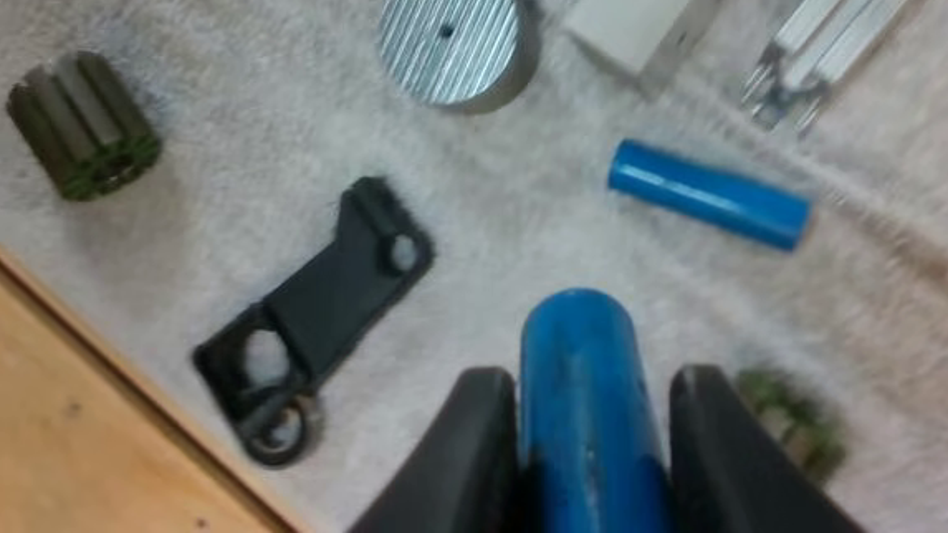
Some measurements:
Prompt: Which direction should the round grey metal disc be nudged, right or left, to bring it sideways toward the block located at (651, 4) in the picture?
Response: right

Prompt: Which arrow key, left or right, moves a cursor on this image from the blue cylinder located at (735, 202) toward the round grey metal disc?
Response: left

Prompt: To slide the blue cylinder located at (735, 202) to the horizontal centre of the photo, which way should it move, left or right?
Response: left

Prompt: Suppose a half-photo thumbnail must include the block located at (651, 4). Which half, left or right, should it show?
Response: right

